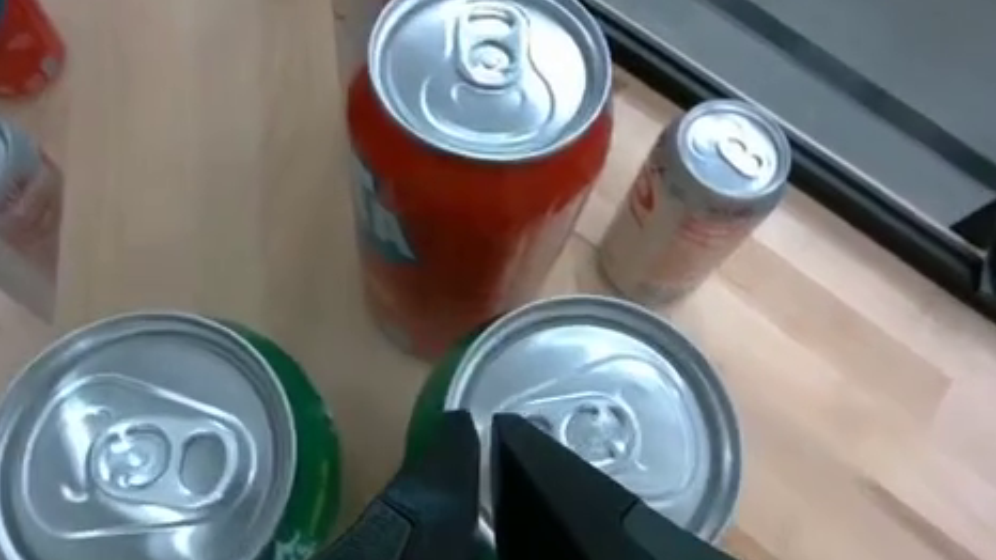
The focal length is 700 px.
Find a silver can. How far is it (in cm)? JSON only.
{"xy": [708, 187], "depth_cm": 31.9}
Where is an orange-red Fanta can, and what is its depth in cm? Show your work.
Position in the image: (481, 90)
Opposite edges: (353, 162), (603, 162)
Size in the image = 603 - 353 = 250 px
True size ≈ 5.8 cm
Distance = focal length * true size / size in the image = 700 * 5.8 / 250 = 16.2 cm
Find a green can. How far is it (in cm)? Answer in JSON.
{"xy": [159, 464], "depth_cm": 11.8}
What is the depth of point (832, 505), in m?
0.386
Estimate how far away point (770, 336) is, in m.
0.422
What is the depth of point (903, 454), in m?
0.399
